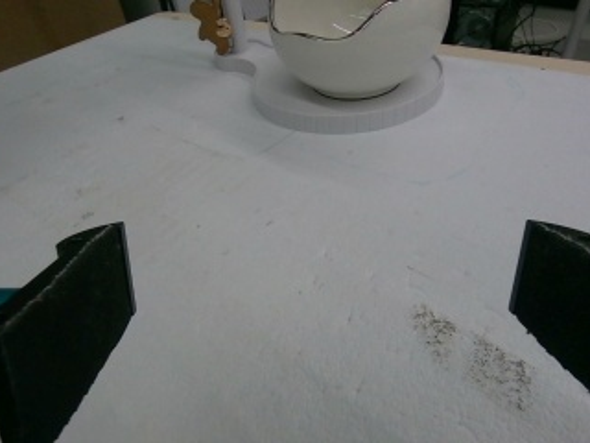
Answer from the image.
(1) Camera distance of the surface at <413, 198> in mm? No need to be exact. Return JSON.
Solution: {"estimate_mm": 241}
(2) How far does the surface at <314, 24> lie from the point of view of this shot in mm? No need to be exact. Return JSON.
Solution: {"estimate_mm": 346}
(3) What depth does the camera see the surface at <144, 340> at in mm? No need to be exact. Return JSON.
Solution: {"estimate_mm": 185}
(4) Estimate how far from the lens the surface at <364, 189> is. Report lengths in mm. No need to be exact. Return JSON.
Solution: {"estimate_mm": 253}
